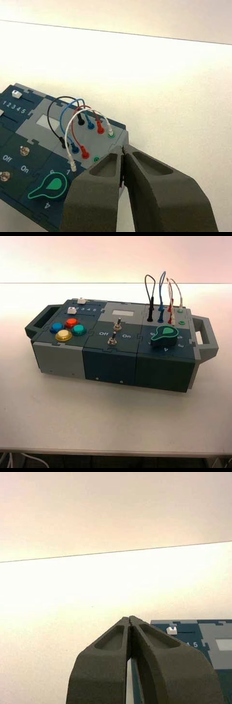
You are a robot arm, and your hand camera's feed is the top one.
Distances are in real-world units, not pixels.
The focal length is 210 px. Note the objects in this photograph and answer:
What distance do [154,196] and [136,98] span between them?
18.94 inches

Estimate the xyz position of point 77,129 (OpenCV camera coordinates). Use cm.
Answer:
(-7.6, 2.6, 40.4)

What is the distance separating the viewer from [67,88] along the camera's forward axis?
58.9cm

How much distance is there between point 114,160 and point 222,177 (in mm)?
388

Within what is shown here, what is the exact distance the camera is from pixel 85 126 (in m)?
0.406

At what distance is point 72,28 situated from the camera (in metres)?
0.760

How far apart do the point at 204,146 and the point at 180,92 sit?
6.33 inches

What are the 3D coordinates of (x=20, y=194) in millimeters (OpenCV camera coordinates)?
(-161, 132, 339)

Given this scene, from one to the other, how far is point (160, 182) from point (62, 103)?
39.0 cm

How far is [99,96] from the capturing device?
56.1 cm

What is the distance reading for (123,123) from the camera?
0.507m

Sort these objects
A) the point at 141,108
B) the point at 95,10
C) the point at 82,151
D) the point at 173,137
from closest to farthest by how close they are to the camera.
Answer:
the point at 82,151, the point at 173,137, the point at 141,108, the point at 95,10

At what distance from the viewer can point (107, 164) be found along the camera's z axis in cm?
10.1

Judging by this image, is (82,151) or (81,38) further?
(81,38)

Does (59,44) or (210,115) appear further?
(59,44)

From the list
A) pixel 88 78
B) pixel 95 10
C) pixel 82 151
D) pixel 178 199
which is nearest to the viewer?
pixel 178 199

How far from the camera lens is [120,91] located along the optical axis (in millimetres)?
565

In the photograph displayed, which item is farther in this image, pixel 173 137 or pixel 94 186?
pixel 173 137

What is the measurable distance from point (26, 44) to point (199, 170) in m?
0.688

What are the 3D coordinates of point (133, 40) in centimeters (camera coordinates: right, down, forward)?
(5.8, -25.2, 68.7)

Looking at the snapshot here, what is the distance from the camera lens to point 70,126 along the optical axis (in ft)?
1.337

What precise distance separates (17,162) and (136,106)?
1.000ft

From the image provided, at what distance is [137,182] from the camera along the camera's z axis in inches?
3.85
